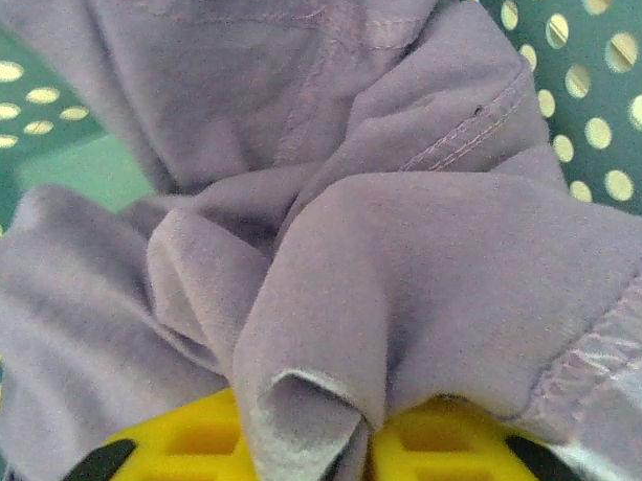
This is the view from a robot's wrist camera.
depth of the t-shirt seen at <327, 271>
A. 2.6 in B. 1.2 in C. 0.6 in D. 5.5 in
A

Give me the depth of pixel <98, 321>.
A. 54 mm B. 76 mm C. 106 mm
C

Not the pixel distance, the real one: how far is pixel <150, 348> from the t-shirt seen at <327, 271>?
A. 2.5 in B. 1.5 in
A

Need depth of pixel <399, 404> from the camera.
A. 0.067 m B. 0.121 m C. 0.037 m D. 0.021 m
A

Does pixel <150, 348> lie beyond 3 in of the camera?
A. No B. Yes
B

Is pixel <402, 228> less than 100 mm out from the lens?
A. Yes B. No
A

